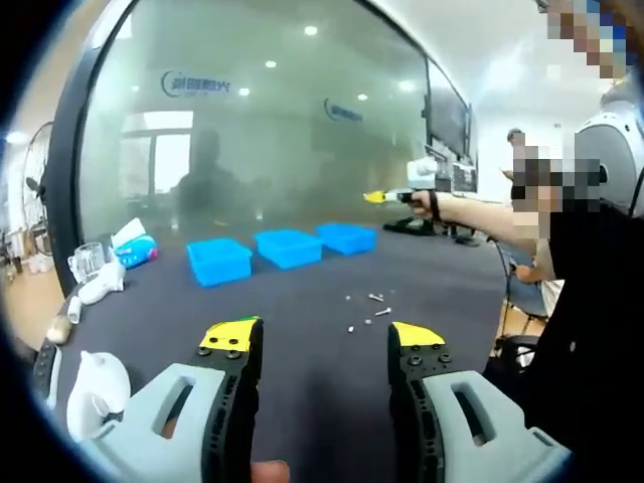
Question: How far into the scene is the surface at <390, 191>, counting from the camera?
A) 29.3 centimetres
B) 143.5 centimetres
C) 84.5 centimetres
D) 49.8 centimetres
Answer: D) 49.8 centimetres

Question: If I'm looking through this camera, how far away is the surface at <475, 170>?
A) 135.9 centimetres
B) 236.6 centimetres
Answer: A) 135.9 centimetres

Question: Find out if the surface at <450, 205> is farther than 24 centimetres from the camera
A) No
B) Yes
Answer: B) Yes

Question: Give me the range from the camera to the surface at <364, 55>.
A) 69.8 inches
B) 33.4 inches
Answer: B) 33.4 inches

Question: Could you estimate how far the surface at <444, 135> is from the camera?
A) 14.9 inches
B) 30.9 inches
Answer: B) 30.9 inches

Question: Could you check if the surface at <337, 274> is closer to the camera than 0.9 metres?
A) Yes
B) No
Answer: A) Yes

